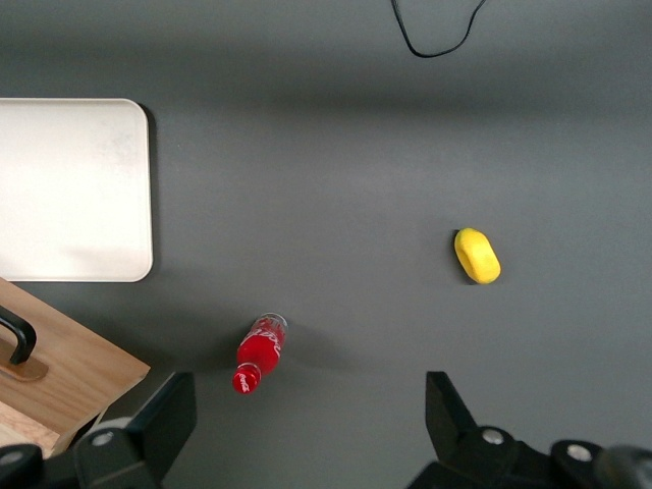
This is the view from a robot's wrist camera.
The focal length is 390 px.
Give a pixel on a handle, and its distance along the optical axis in inches. Return JSON.
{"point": [26, 337], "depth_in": 12.9}
Locate the bottle and estimate the distance from the camera (inches). Return JSON.
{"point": [259, 350], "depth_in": 18.6}
Which is at a greater distance from the camera, the spot at column 43, row 460 or the spot at column 529, row 246? Return JSON.
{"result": "spot at column 529, row 246"}
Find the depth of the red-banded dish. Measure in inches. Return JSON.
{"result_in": null}
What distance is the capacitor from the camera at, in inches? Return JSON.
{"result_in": null}
i need the depth for the spot at column 271, row 88
Measure in inches. Return JSON.
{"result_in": 22.6}
